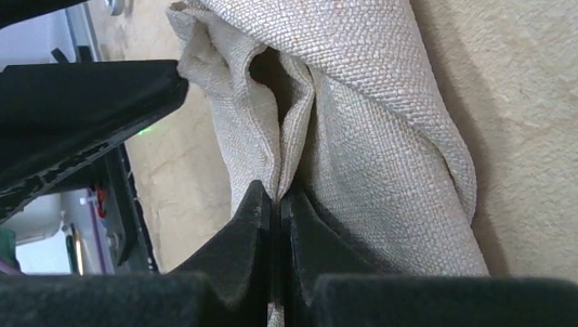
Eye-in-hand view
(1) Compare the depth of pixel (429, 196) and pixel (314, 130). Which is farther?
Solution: pixel (314, 130)
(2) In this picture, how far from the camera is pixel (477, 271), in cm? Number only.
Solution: 9.6
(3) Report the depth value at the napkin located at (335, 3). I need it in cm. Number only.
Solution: 9.7
